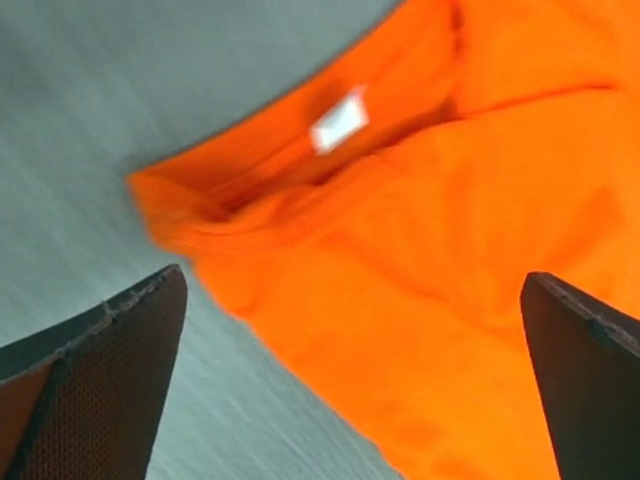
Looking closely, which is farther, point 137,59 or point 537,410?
point 537,410

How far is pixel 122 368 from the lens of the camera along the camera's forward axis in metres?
0.11

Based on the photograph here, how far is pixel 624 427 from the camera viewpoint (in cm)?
9.0

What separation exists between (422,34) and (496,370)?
19.7cm

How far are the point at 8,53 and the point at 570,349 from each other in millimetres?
194

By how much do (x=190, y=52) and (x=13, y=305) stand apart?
0.11 metres

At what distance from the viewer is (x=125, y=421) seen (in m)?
0.12

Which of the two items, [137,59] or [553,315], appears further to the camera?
[137,59]

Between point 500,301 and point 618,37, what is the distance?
0.550 feet

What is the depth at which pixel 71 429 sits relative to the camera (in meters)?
0.09

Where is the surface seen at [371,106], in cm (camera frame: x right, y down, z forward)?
(2.4, -6.1, 26.0)

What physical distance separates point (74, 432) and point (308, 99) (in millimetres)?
179

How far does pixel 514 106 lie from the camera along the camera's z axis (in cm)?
29.6

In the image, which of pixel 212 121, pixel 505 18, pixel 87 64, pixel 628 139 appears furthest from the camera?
pixel 628 139

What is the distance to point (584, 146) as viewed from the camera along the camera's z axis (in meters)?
0.33

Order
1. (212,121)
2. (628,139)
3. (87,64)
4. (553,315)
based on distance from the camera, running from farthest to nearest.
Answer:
(628,139), (212,121), (87,64), (553,315)

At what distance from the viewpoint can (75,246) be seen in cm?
22.3

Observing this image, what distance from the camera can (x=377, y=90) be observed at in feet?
0.85

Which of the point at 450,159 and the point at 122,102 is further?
the point at 450,159

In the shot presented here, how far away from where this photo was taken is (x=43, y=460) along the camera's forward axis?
87 mm

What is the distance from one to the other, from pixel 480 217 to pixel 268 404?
14.4cm

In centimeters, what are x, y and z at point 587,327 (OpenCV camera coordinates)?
(5.0, 1.6, 10.4)

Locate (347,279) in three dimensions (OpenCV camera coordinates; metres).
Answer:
(0.014, 0.018, 0.271)
